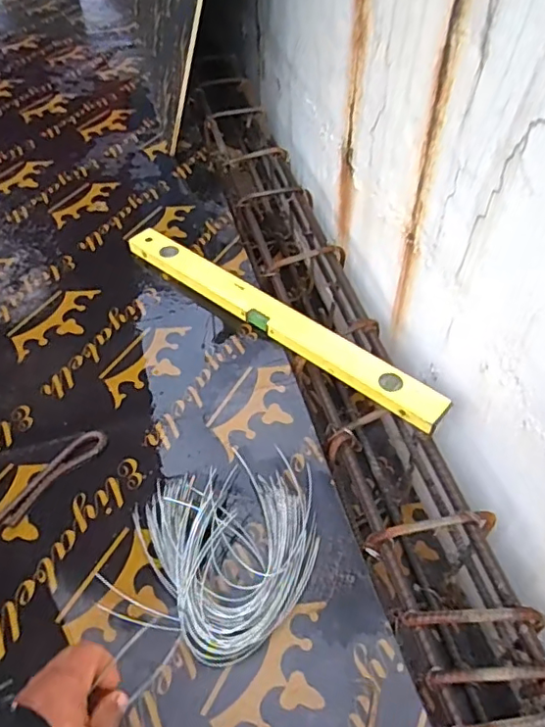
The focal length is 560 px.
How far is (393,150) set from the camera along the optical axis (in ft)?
2.64

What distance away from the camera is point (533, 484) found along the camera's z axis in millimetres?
639

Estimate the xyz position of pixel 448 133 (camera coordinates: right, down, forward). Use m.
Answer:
(0.207, -0.271, 0.663)

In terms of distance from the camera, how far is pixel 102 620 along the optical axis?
57.2cm

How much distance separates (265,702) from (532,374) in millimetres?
420

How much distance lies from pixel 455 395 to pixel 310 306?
0.52 meters

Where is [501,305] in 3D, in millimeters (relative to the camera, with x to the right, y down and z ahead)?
(255, -65, 626)

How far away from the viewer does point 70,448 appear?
2.284 feet

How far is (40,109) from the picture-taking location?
1.32 m

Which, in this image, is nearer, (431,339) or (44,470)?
(44,470)

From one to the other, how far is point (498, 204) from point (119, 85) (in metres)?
1.17

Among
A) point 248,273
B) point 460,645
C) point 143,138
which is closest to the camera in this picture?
point 460,645

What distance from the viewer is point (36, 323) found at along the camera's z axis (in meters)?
0.85

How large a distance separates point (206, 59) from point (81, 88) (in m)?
0.42

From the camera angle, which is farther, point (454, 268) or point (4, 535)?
point (454, 268)

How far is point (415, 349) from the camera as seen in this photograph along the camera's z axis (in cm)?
88.2

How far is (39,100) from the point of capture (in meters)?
1.35

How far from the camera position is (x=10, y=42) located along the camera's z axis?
1591 mm

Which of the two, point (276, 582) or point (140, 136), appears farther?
point (140, 136)

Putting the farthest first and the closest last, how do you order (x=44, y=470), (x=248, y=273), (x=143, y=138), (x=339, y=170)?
(x=143, y=138) > (x=339, y=170) > (x=248, y=273) > (x=44, y=470)

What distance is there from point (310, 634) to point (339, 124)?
82.2 centimetres

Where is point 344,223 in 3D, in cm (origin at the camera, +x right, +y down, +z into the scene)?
(13.7, -26.5, 106.7)

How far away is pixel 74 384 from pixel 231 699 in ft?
1.46
